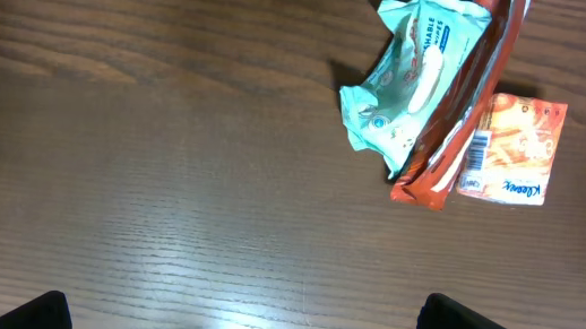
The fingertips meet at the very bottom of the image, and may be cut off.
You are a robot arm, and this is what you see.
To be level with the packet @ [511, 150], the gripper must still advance 16.6 centimeters.
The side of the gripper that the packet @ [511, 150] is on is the right.
